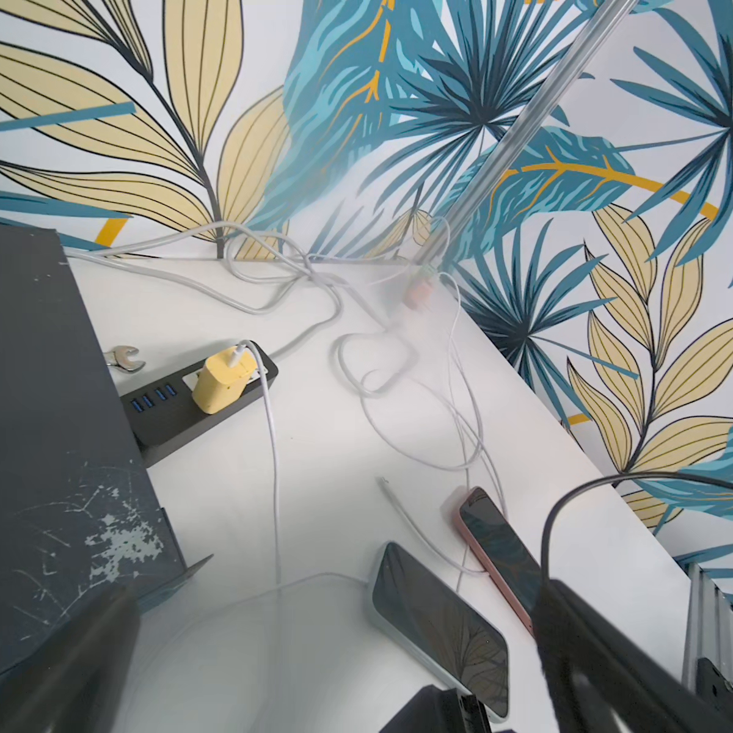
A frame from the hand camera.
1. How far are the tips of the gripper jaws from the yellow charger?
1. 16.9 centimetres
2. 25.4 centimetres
2.
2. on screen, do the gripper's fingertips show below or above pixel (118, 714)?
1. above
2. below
1.
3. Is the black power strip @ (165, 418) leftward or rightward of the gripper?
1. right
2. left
2.
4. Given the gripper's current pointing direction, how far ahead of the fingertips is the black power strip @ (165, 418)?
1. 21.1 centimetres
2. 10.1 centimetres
1.
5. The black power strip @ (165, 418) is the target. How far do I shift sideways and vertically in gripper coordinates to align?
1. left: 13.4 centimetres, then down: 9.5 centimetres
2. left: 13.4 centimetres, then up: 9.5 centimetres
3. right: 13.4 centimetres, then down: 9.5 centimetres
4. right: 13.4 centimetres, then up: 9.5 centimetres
1.
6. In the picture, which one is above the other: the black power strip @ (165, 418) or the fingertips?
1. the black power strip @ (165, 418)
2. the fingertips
1.
